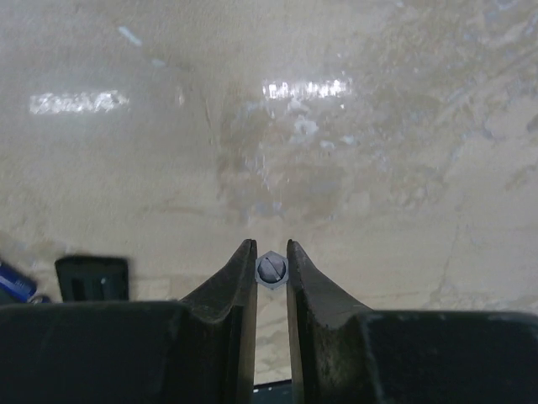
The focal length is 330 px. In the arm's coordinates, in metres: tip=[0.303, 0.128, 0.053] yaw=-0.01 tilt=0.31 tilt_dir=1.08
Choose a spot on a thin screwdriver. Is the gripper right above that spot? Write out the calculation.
Thin screwdriver: pixel (271, 270)
Where the gripper would land: (260, 190)
Gap right in the image ~ -0.003 m
Gap up in the image ~ 0.009 m (measured in the arm's xy plane; from this camera angle, the point appears below the landing spot)
Image right, in the arm's axes = (cos(yaw), sin(yaw)) = (cos(-0.01), sin(-0.01)) = (1.000, -0.010)
Image up, in the arm's axes = (-sin(yaw), cos(yaw)) = (0.010, 1.000)
Move = gap right * image right + gap up * image up = -0.003 * (1.000, -0.010) + 0.009 * (0.010, 1.000) = (-0.003, 0.009) m
New position = tip + move = (0.303, 0.128) + (-0.003, 0.009) = (0.300, 0.137) m
Length of the move = sqrt((-0.003)**2 + 0.009**2) = 0.009 m
Lined up (within 0.02 m)? 0.009 < 0.02, so yes
